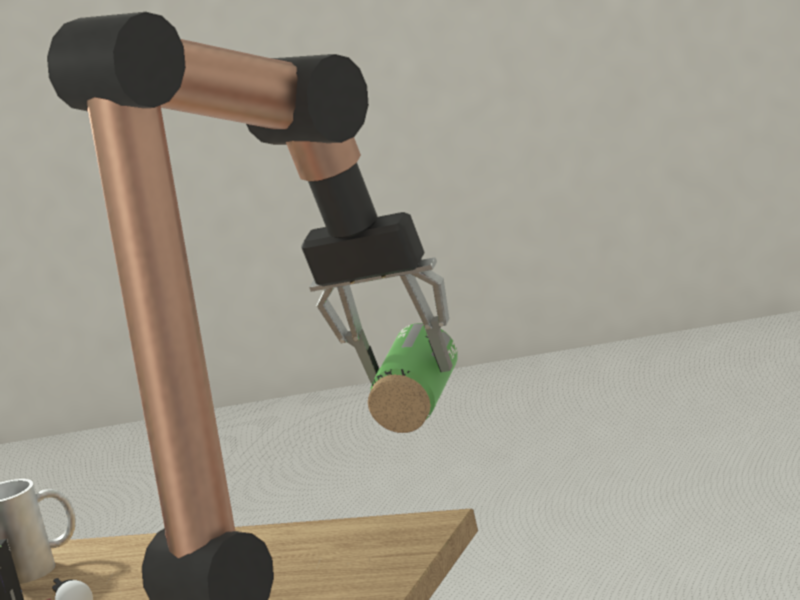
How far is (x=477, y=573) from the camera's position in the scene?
4.66 meters

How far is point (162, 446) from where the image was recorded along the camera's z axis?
206.7 centimetres

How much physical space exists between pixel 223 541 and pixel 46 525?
353.7 cm

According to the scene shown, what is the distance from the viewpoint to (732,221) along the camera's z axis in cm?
578.4

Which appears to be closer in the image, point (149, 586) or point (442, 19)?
point (149, 586)

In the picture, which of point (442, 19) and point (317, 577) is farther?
point (442, 19)

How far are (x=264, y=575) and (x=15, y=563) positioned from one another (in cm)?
57.9

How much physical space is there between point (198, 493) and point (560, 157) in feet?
12.49

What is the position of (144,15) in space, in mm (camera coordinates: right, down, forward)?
(-220, -245, 1990)

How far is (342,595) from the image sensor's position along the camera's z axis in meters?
2.36

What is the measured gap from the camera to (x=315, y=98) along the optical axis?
2136 mm

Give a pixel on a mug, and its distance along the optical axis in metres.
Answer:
(30, 528), 2.596 metres

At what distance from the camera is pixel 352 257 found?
2242mm

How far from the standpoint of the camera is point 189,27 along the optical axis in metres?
5.83

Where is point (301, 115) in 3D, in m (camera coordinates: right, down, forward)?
(-0.091, -0.171, 2.139)

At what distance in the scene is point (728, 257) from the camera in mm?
5813

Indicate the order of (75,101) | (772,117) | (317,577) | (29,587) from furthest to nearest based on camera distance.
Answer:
(772,117)
(29,587)
(317,577)
(75,101)

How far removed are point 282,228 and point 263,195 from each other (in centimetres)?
9.9
